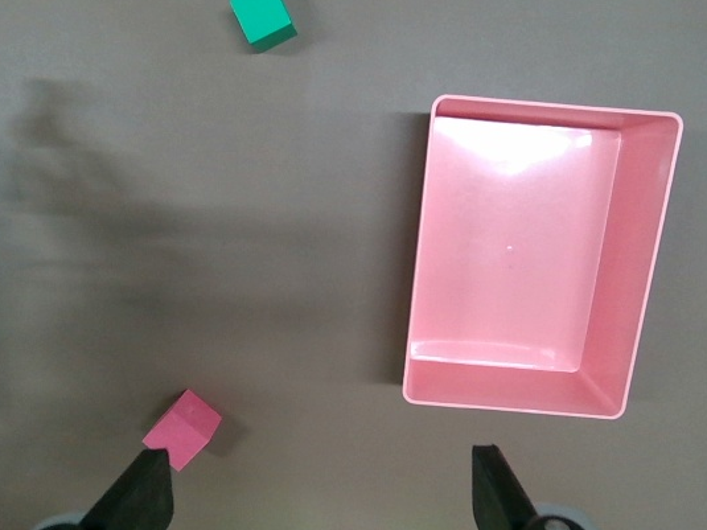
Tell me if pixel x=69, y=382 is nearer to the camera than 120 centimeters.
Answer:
Yes.
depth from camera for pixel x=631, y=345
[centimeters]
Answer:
54
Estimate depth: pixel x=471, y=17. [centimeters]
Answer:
56
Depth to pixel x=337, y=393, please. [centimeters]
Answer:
66
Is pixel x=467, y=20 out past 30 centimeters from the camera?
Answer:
Yes.
